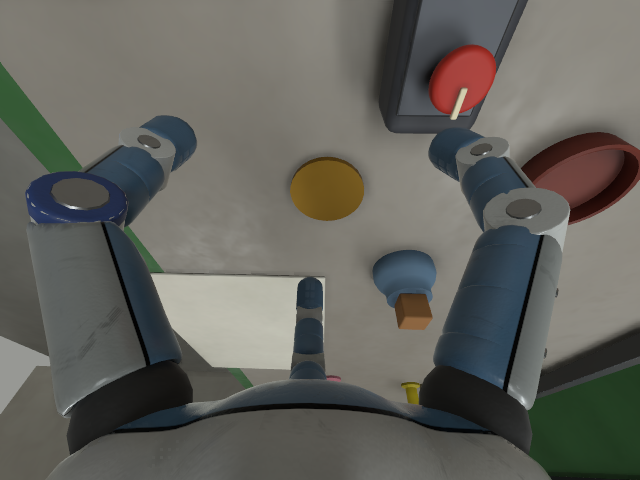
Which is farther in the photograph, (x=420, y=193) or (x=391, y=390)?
(x=391, y=390)

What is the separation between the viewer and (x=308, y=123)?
254mm

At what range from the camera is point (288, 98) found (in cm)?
23.8

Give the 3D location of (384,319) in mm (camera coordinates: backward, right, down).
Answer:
(-568, 145, 179)

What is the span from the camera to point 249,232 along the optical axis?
374 millimetres

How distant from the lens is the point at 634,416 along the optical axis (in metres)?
1.67

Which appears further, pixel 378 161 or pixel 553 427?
pixel 553 427

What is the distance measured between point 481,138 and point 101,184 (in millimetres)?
122

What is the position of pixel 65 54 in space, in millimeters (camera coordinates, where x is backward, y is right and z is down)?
(-218, -220, -160)

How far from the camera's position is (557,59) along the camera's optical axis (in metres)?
0.21

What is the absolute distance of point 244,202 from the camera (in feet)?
1.09

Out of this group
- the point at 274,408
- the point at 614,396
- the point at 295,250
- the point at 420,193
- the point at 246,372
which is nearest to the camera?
the point at 274,408

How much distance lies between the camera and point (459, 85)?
0.490ft

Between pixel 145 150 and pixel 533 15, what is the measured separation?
0.921 feet

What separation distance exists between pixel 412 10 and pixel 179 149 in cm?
15.6

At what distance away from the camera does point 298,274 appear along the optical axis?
1.473 feet

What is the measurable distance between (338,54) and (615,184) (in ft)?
1.09

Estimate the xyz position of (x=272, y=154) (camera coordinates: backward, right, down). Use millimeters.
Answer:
(-280, -53, -95)

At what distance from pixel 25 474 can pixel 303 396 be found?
5.62 m

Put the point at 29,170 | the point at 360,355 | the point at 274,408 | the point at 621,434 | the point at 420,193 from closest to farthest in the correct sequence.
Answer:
the point at 274,408, the point at 420,193, the point at 360,355, the point at 29,170, the point at 621,434

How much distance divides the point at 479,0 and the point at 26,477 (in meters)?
5.68

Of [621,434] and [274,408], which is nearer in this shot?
[274,408]

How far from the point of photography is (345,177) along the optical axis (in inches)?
11.41
